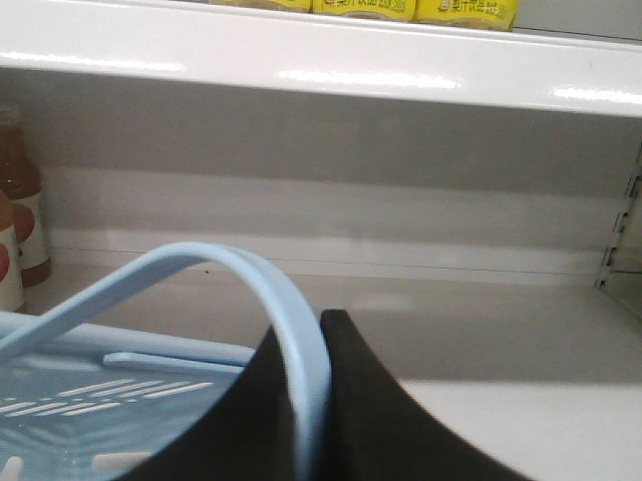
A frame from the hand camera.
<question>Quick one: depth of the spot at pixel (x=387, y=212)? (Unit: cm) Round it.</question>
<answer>61 cm, roughly.</answer>
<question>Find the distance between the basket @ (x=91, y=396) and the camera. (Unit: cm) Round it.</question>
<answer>It's 25 cm away.</answer>
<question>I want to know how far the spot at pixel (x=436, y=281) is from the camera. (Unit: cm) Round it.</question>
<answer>I'd estimate 64 cm.</answer>
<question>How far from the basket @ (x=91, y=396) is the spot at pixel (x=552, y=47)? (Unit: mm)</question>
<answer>About 276 mm.</answer>
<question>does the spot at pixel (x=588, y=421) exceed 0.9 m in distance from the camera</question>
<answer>no</answer>
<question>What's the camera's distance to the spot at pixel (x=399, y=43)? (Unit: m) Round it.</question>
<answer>I'd estimate 0.21 m.</answer>
